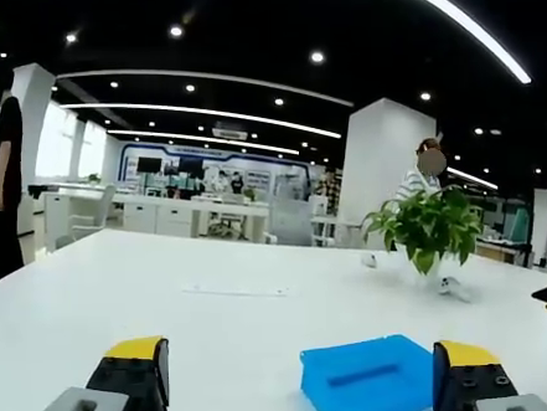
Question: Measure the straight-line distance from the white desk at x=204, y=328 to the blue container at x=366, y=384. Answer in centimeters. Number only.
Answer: 26.8

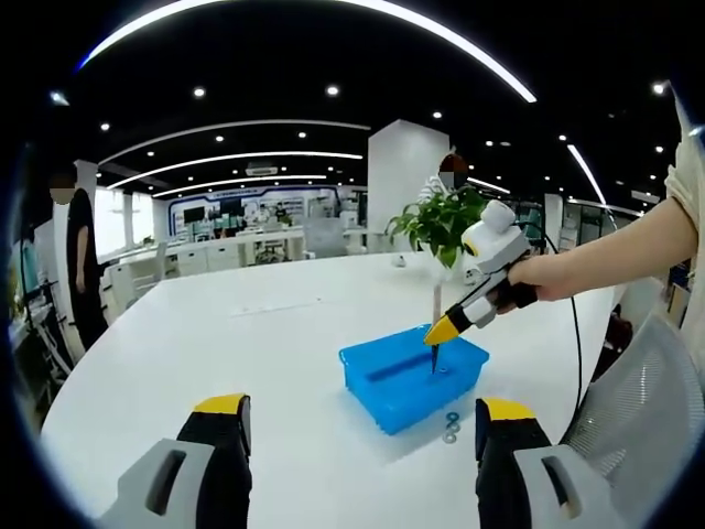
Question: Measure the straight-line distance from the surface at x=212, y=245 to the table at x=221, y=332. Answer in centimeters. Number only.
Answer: 218.4

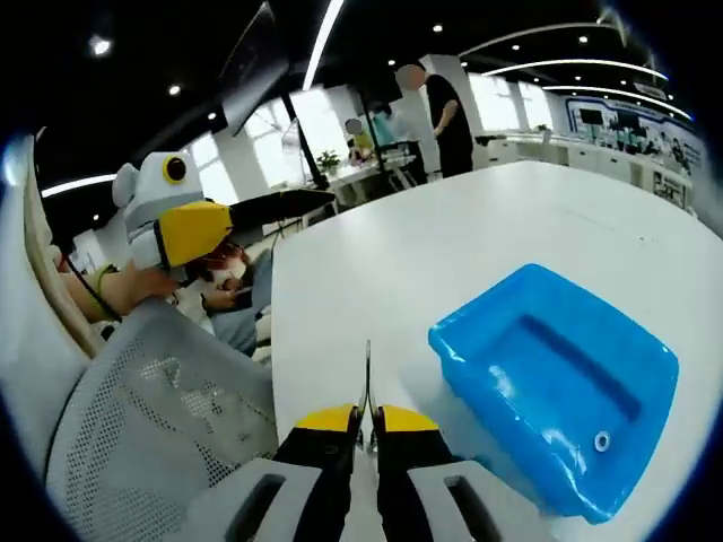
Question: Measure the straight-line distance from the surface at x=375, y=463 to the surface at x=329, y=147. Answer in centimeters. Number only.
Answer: 421.2

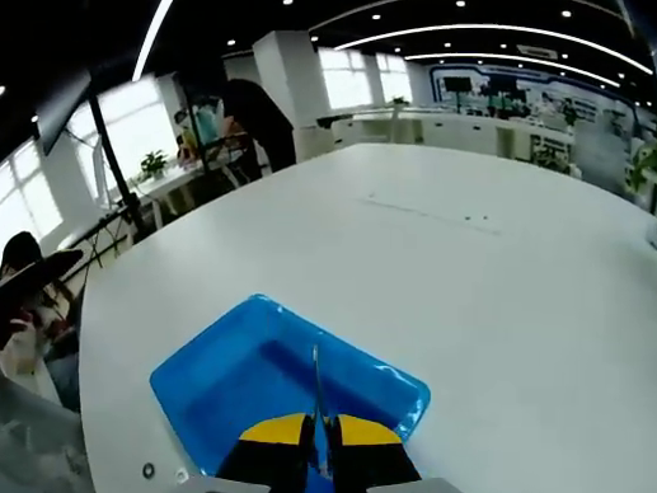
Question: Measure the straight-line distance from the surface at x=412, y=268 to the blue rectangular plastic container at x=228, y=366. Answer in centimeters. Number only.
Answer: 22.4

